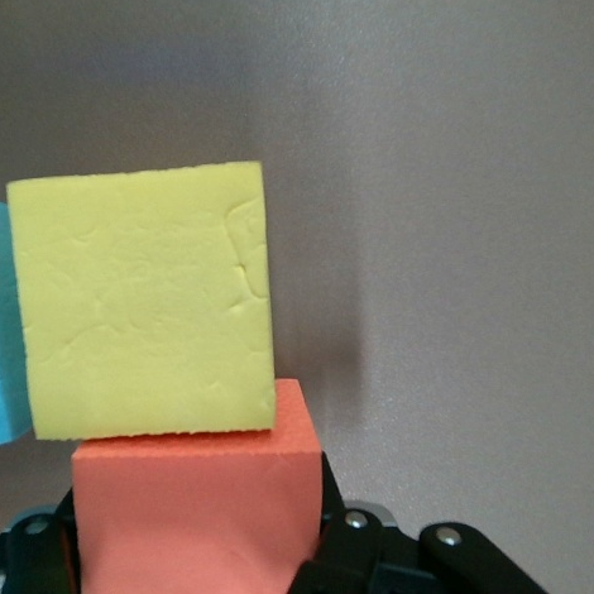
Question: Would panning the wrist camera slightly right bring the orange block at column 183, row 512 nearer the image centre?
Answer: No.

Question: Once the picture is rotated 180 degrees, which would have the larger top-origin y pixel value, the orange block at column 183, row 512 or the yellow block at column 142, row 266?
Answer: The yellow block.

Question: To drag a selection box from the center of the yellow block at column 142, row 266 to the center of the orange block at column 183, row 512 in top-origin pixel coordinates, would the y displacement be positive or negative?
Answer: Positive.

